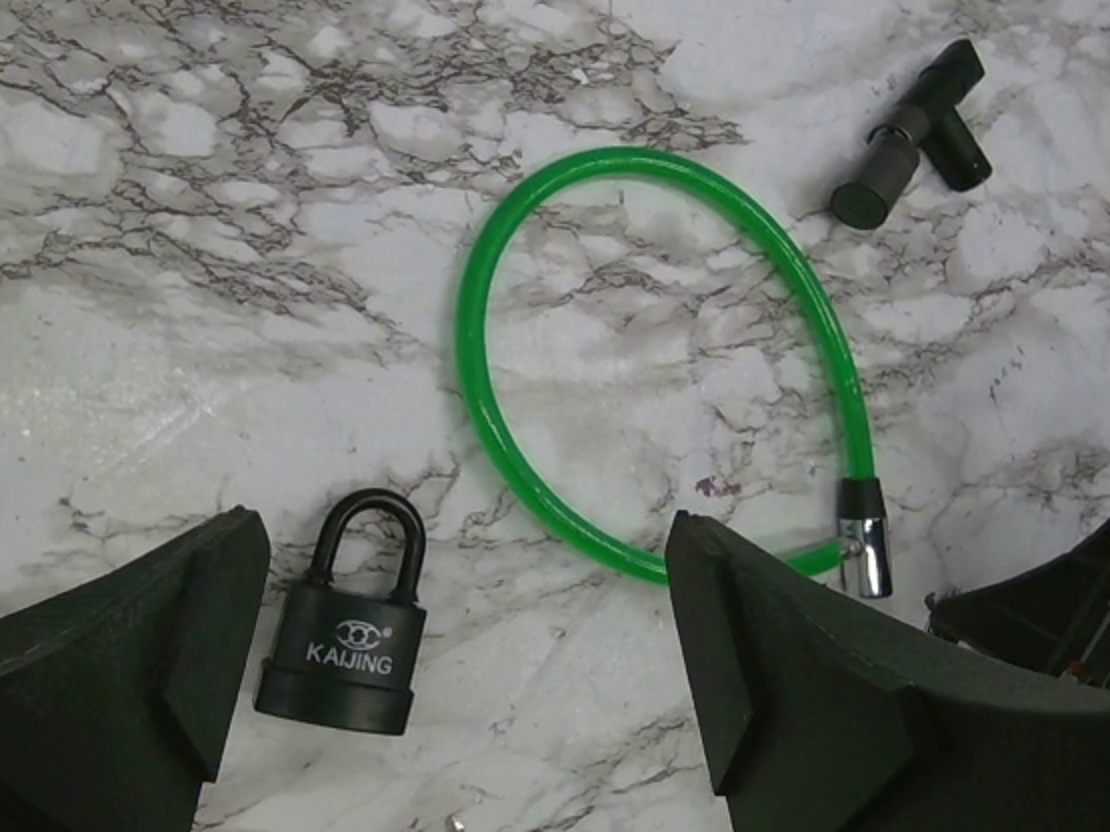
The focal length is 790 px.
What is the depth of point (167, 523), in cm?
29.1
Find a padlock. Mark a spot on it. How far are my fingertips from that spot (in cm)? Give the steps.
Where the fingertips would meet: pixel (465, 533), depth: about 14.9 cm
Padlock: pixel (343, 627), depth: about 28.6 cm
Forward = object depth - fingertip depth = 28.6 - 14.9 = 13.7 cm
Right of the fingertips: about -5.1 cm
Down from the fingertips: about 5.2 cm
Total distance = sqrt(forward^2 + right^2 + down^2) = sqrt(13.7^2 + (-5.1)^2 + 5.2^2) = 15.5 cm
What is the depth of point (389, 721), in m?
0.289
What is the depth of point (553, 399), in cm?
34.5
